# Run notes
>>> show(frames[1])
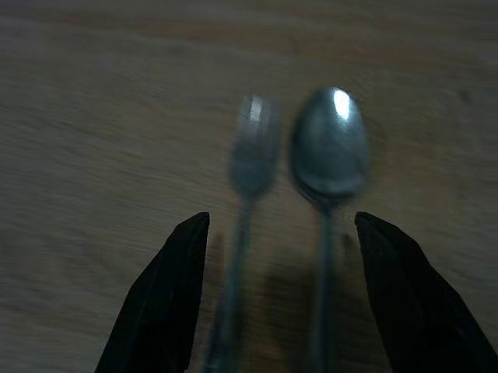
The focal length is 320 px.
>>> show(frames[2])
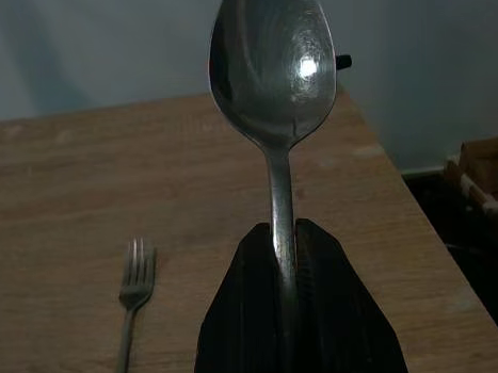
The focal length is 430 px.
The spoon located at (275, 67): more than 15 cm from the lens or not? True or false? False.
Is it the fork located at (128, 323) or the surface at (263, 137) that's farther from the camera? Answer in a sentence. The fork located at (128, 323) is further.
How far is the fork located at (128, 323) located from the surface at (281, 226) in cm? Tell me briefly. Roughly 19.9 cm in a straight line.
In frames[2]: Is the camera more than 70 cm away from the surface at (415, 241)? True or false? False.
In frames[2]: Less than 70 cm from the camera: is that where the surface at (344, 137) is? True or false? True.
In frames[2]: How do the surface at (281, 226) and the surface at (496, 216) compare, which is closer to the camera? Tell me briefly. the surface at (281, 226)
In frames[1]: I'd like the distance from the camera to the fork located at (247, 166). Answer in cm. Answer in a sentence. The fork located at (247, 166) sits about 14.4 cm away.
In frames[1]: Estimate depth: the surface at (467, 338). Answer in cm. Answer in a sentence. That's 6.0 cm.
